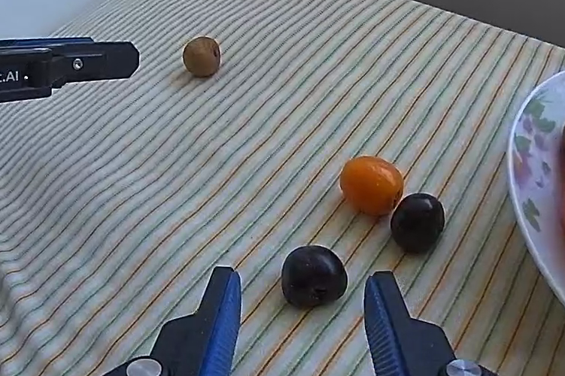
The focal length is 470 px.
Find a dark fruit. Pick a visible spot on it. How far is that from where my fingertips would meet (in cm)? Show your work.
Where the fingertips would meet: pixel (299, 294), depth: about 12.9 cm
Dark fruit: pixel (313, 273), depth: about 16.5 cm
Forward = object depth - fingertip depth = 16.5 - 12.9 = 3.6 cm
Right of the fingertips: about 0.5 cm
Down from the fingertips: about 0.2 cm
Total distance = sqrt(forward^2 + right^2 + down^2) = sqrt(3.6^2 + 0.5^2 + 0.2^2) = 3.6 cm
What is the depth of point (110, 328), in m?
0.173
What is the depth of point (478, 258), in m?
0.178
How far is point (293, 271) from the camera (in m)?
0.168
